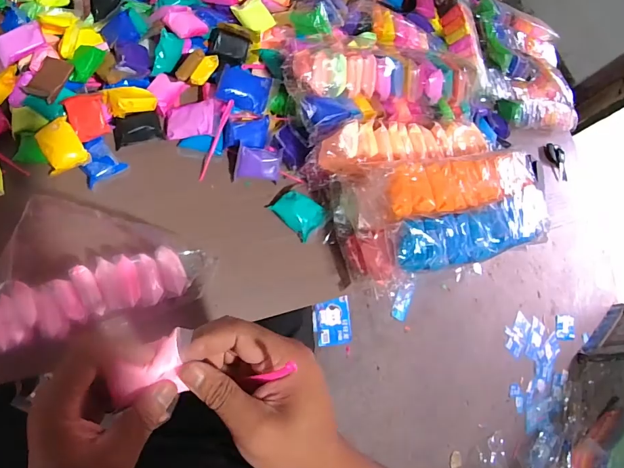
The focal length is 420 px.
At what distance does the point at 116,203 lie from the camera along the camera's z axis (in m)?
0.447

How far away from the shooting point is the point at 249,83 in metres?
0.498

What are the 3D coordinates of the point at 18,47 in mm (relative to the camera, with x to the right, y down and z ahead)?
(-334, -249, 383)

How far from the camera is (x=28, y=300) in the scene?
337 mm

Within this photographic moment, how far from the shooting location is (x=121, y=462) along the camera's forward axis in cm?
20.5

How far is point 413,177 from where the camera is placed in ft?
1.420

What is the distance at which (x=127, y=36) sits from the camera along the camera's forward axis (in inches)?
17.93

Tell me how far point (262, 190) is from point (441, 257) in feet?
0.766

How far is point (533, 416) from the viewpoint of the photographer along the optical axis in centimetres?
148.0

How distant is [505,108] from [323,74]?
475mm

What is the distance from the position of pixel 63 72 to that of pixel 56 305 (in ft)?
0.924

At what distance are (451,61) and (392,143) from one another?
0.590 ft

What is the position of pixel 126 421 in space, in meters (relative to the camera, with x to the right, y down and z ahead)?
(-0.111, 0.116, 0.219)

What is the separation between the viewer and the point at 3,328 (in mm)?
318

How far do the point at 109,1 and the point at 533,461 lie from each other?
2.009 meters

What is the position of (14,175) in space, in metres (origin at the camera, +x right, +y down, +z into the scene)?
(-0.343, -0.082, 0.400)

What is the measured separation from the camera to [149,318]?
0.443 meters
